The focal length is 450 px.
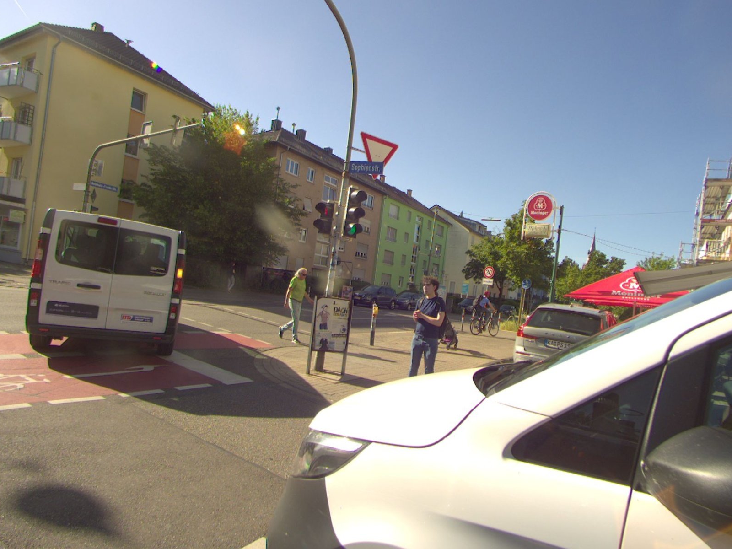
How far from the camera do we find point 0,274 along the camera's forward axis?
61.4 ft

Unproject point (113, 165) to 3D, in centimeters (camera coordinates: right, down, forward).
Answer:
(-1536, -629, 2806)

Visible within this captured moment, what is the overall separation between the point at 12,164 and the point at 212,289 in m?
13.3

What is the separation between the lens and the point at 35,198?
24831 mm

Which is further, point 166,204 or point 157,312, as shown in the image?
point 166,204

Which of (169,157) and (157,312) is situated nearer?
(157,312)

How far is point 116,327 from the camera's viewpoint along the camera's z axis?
6.27m

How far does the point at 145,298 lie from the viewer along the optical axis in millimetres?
6432

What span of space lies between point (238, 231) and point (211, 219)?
182 centimetres

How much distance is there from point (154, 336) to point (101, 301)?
79 cm

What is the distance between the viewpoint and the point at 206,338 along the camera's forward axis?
31.5 ft

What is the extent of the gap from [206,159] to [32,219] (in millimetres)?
9604

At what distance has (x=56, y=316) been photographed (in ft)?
19.5

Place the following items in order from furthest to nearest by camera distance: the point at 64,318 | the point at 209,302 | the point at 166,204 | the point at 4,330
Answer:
1. the point at 166,204
2. the point at 209,302
3. the point at 4,330
4. the point at 64,318

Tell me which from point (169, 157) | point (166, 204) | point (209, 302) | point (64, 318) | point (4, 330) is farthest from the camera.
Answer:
point (169, 157)

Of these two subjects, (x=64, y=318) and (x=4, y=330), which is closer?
(x=64, y=318)

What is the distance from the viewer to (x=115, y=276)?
623 centimetres

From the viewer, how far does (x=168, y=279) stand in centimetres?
656

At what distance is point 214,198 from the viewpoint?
87.0 feet

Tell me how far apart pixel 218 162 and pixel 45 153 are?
890cm

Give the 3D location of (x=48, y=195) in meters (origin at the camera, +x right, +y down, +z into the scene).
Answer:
(-17.42, -4.15, 25.41)

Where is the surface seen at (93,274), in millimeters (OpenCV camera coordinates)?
(-3638, 0, 6125)

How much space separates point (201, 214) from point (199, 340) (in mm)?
15593
